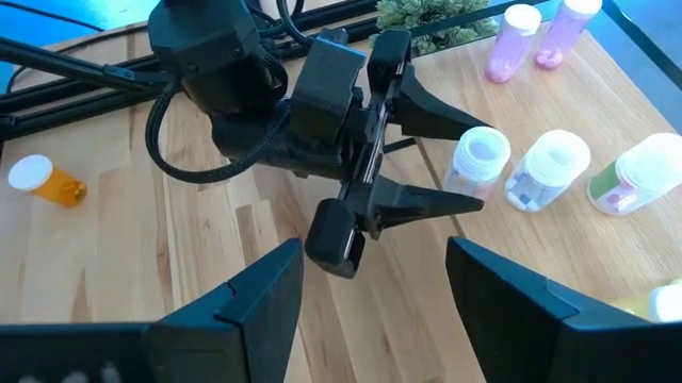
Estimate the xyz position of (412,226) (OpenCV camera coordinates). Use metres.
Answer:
(0.077, 0.040, 0.408)

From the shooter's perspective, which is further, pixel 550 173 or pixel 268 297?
pixel 550 173

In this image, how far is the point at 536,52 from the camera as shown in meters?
0.317

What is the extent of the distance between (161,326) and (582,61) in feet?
1.254

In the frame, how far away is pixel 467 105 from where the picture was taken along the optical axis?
299 millimetres

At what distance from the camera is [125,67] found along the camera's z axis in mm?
519

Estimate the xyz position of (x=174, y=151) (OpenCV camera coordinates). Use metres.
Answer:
(-0.240, -0.057, 0.476)

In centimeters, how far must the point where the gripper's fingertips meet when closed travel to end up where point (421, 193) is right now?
11.9

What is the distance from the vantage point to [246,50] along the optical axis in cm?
20.0

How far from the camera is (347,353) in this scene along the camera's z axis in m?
0.357

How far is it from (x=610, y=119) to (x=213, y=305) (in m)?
0.336

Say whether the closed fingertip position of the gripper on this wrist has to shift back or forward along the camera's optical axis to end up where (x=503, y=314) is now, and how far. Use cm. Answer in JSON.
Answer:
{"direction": "back", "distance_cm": 3.4}

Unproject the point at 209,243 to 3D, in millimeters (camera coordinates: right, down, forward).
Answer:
(-168, 61, 417)

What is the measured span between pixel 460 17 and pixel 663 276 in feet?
1.005

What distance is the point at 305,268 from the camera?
39.7 centimetres

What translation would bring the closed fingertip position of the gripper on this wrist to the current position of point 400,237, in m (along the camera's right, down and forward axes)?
(0.050, 0.034, 0.296)

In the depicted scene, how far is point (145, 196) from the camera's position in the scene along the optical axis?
17.70 inches

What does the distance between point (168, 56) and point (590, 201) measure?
0.298 m

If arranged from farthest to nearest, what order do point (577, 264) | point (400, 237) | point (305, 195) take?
point (305, 195) > point (400, 237) > point (577, 264)

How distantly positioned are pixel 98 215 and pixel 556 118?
1.735 ft

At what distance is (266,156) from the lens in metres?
0.253

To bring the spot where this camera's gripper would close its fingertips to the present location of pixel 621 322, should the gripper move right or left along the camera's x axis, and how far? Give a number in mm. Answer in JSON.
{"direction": "right", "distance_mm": 35}

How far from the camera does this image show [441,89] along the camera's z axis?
0.308 m

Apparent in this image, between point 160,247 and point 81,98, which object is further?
point 81,98

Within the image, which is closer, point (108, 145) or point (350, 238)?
point (350, 238)

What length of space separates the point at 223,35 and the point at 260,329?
17.4cm

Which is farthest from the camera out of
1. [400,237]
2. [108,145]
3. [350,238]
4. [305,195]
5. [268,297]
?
[108,145]
